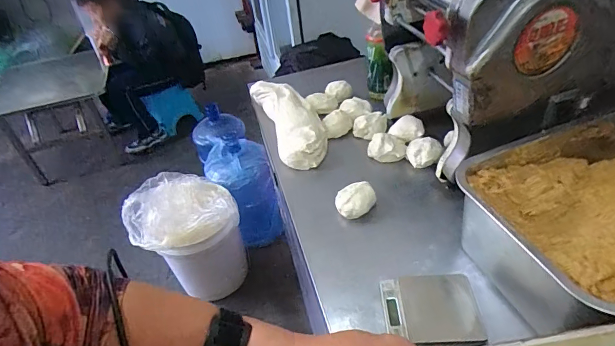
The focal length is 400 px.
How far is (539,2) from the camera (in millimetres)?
517

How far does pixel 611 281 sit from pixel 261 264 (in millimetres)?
1383

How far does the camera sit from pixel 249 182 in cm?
155.1

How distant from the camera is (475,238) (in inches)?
23.29

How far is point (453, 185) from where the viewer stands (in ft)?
2.426

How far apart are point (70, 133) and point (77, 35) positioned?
0.580 m

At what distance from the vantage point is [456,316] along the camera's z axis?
54.1 cm

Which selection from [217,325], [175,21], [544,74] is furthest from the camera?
[175,21]

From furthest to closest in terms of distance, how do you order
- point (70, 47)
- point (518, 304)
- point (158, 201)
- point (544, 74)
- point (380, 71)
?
point (70, 47) → point (158, 201) → point (380, 71) → point (544, 74) → point (518, 304)

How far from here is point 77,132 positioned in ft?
6.873

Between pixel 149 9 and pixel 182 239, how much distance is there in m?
1.227

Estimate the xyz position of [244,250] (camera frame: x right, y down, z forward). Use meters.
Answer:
(-0.269, 0.333, 1.715)

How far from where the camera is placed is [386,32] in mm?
835

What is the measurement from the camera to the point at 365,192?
0.719 metres

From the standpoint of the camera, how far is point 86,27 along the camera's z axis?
2139 millimetres

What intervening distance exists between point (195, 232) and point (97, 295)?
973 millimetres

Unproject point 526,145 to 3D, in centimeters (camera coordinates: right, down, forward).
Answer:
(32.7, -4.1, 59.9)

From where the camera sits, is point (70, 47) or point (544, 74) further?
point (70, 47)

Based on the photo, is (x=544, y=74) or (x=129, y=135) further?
(x=129, y=135)

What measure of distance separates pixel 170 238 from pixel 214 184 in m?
0.293

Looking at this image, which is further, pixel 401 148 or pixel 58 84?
pixel 58 84

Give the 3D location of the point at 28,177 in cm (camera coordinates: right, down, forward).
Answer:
(-152.5, 2.7, 219.3)

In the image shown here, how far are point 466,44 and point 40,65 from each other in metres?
2.467
